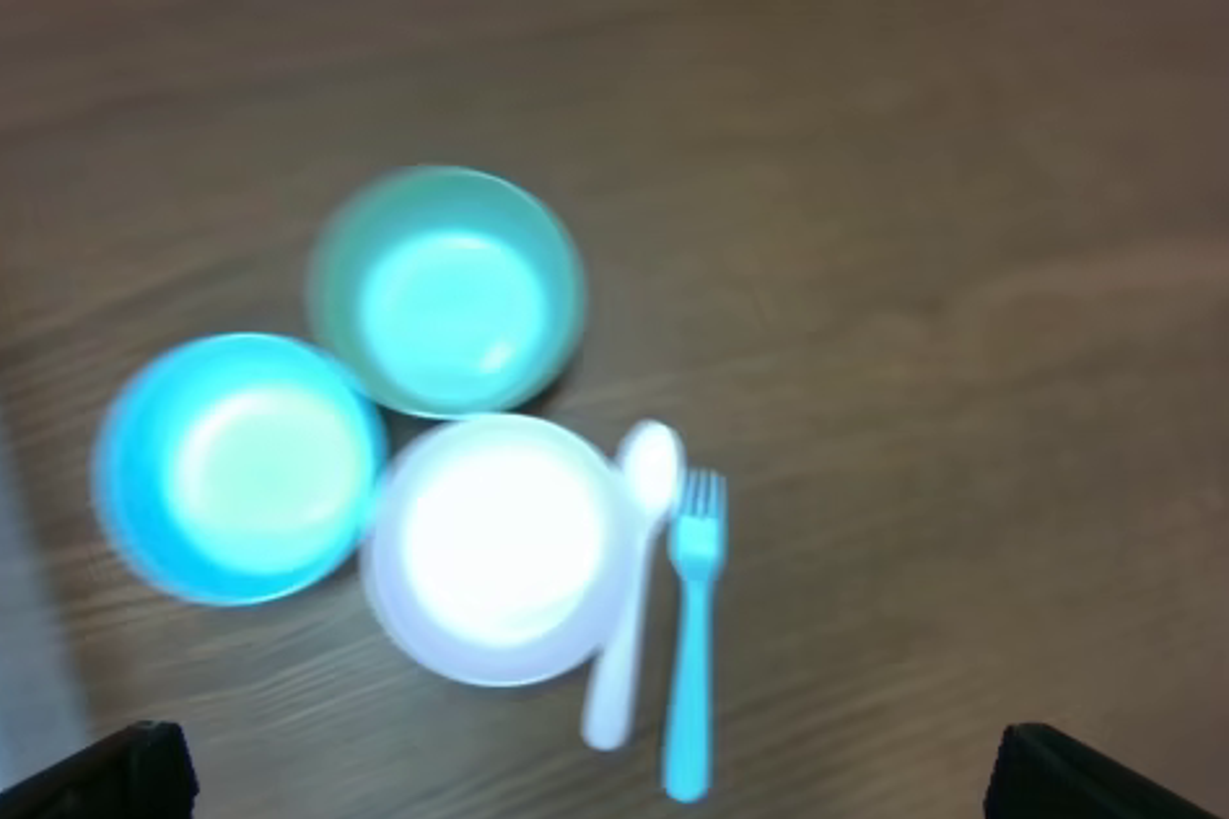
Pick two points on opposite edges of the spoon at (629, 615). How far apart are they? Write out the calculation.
Physical size ≈ 16.2 cm
Opposite edges: (612, 748), (655, 422)
Size in the image = √((655 − 612)² + (748 − 422)²) = 329 px
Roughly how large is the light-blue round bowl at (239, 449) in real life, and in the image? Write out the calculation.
Physical size ≈ 12.9 cm
Opposite edges: (94, 470), (379, 470)
Size in the image = 379 − 94 = 285 px
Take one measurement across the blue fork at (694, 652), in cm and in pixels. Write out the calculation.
Physical size ≈ 16.2 cm
Opposite edges: (691, 802), (699, 470)
Size in the image = √((699 − 691)² + (802 − 470)²) = 332 px
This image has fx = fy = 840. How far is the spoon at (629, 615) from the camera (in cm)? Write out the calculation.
Depth = focal length × physical size / size in the image = 840 × 16.2 / 329 = 41.4 cm
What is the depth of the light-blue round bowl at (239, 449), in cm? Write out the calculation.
Depth = focal length × physical size / size in the image = 840 × 12.9 / 285 = 38.0 cm
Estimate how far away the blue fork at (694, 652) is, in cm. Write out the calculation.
Depth = focal length × physical size / size in the image = 840 × 16.2 / 332 = 41.0 cm
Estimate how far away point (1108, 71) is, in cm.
48.1
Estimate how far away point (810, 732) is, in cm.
41.8
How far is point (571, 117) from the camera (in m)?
0.459
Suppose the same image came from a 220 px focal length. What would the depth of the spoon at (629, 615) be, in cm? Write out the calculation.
Depth = focal length × physical size / size in the image = 220 × 16.2 / 329 = 10.8 cm
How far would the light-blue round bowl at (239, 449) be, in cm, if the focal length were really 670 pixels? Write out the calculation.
Depth = focal length × physical size / size in the image = 670 × 12.9 / 285 = 30.3 cm
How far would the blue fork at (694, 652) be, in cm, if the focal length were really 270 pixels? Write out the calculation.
Depth = focal length × physical size / size in the image = 270 × 16.2 / 332 = 13.2 cm
